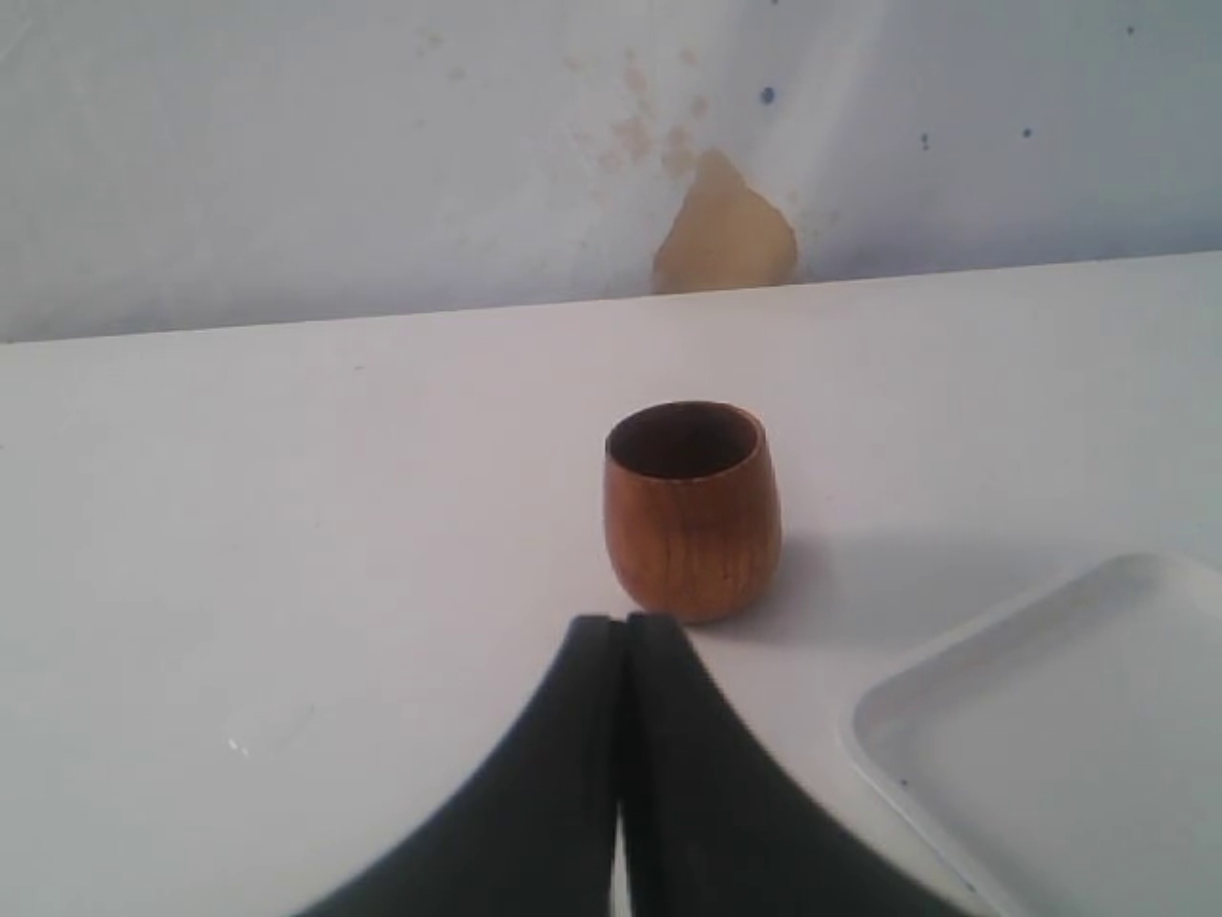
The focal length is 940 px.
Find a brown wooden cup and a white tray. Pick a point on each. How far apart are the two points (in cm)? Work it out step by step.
Brown wooden cup: pixel (692, 505), depth: about 35.9 cm
White tray: pixel (1070, 747), depth: about 32.0 cm
Gap in the image plane: about 14.6 cm
Depth gap = 35.9 - 32.0 = 3.9 cm
Straight-line distance = sqrt(gap in the image plane^2 + depth gap^2) = sqrt(14.6^2 + 3.9^2) = 15.1 cm
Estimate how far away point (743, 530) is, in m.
0.367
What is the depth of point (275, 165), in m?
0.715
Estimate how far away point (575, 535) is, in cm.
46.6
